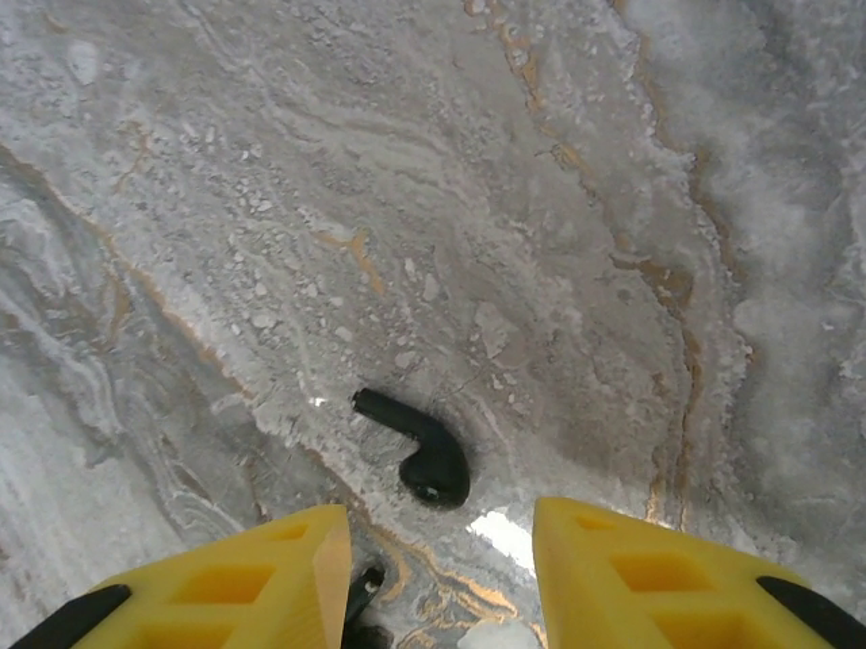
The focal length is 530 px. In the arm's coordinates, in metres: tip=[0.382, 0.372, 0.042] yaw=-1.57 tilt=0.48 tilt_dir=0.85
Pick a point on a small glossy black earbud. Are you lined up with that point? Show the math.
Small glossy black earbud: at (435, 472)
Going straight down, the gripper lands at: (472, 482)
Gap right in the image ≈ -0.007 m
Gap up in the image ≈ 0.002 m
Image right, in the arm's axes = (cos(yaw), sin(yaw)) = (cos(-1.57), sin(-1.57)) = (0.001, -1.000)
Image up, in the arm's axes = (-sin(yaw), cos(yaw)) = (1.000, 0.001)
Move = gap right * image right + gap up * image up = -0.007 * (0.001, -1.000) + 0.002 * (1.000, 0.001) = (0.002, 0.007) m
Target = tip + move = (0.382, 0.372) + (0.002, 0.007) = (0.384, 0.379) m
Length of the move = sqrt(0.002^2 + 0.007^2) = 0.007 m
Lined up (within 0.02 m)? 0.007 < 0.02, so yes
